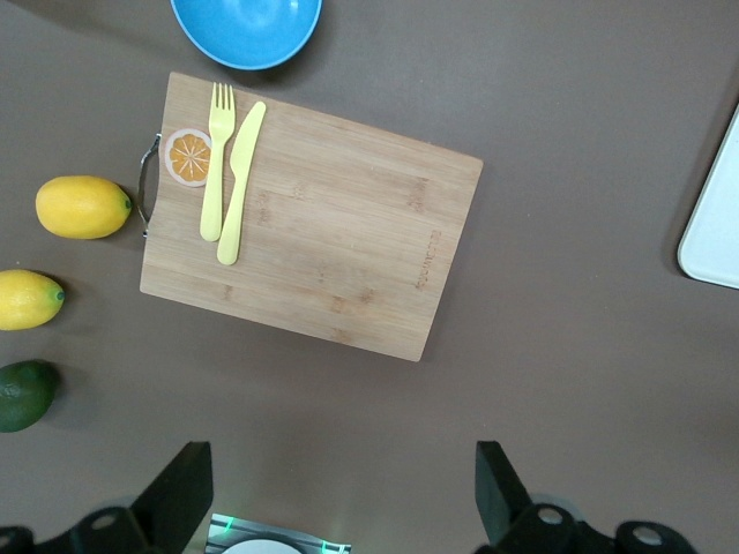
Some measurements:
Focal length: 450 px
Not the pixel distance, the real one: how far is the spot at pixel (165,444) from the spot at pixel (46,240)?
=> approximately 28.0 cm
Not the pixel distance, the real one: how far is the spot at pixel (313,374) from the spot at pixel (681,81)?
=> approximately 50.8 cm
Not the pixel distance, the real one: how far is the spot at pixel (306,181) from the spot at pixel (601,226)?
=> approximately 32.6 cm
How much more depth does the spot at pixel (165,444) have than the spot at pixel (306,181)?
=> approximately 9.3 cm
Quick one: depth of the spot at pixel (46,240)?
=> approximately 49.2 cm
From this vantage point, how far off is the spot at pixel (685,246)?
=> approximately 49.6 cm
